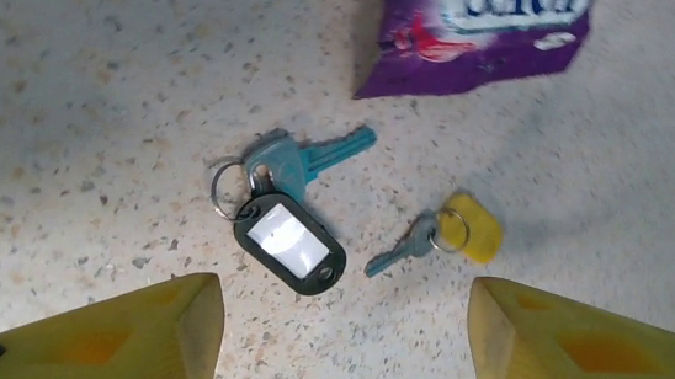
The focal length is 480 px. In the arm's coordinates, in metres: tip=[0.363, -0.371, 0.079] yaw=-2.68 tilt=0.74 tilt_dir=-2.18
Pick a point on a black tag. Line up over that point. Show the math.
Black tag: at (290, 243)
Spot straight below the gripper: (210, 215)
Offset right in the picture ≈ 0.025 m
Offset up in the picture ≈ -0.013 m
Picture right, in the arm's axes = (cos(yaw), sin(yaw)) = (cos(-2.68), sin(-2.68)) = (-0.895, -0.445)
Picture up, in the arm's axes = (-sin(yaw), cos(yaw)) = (0.445, -0.895)
Move = offset right · picture right + offset up · picture up = 0.025 · (-0.895, -0.445) + (-0.013) · (0.445, -0.895) = (-0.028, 0.001) m
Target = tip + move = (0.363, -0.371) + (-0.028, 0.001) = (0.335, -0.370) m
Length of the move = √((-0.028)² + 0.001²) = 0.028 m
Lined up before moving (within 0.02 m)? 0.028 ≥ 0.02, so no
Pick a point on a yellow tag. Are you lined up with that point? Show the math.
Yellow tag: at (468, 227)
Spot straight below the gripper: (210, 215)
Offset right in the picture ≈ 0.109 m
Offset up in the picture ≈ -0.025 m
Picture right, in the arm's axes = (cos(yaw), sin(yaw)) = (cos(-2.68), sin(-2.68)) = (-0.895, -0.445)
Picture up, in the arm's axes = (-sin(yaw), cos(yaw)) = (0.445, -0.895)
Move = offset right · picture right + offset up · picture up = 0.109 · (-0.895, -0.445) + (-0.025) · (0.445, -0.895) = (-0.109, -0.026) m
Target = tip + move = (0.363, -0.371) + (-0.109, -0.026) = (0.254, -0.397) m
Length of the move = √((-0.109)² + (-0.026)²) = 0.112 m
Lined up (within 0.02 m)? 0.112 ≥ 0.02, so no
